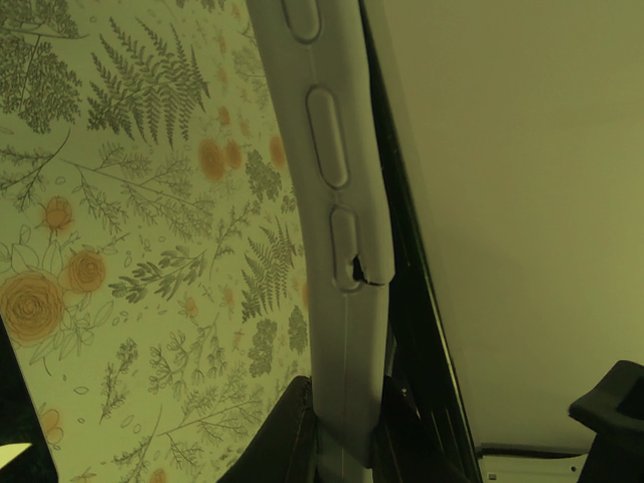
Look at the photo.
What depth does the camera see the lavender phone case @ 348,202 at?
about 2.2 inches
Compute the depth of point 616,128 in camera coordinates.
about 23.8 inches
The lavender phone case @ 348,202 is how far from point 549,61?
about 27.0 inches
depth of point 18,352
about 9.3 inches
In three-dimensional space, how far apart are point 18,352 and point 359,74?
about 10.4 inches
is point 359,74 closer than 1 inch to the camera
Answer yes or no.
no
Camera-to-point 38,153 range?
about 10.1 inches
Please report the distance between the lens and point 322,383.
about 2.7 inches
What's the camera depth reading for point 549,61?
about 23.8 inches
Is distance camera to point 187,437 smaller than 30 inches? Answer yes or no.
yes
